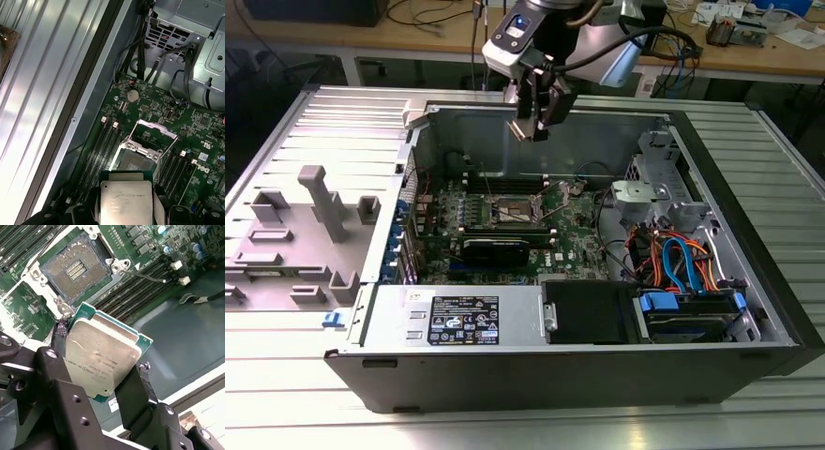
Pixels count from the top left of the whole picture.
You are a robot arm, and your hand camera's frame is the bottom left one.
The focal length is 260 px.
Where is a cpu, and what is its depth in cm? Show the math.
Position in the image: (102, 352)
Endpoints: (66, 337), (128, 372)
Size in the image = sqrt((128 - 66)^2 + (372 - 337)^2) = 71 px
Physical size: about 4.2 cm
Depth = focal length * physical size / size in the image = 260 * 4.2 / 71 = 15.4 cm
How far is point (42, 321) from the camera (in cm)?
30.2
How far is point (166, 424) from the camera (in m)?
0.11
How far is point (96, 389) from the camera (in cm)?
16.0
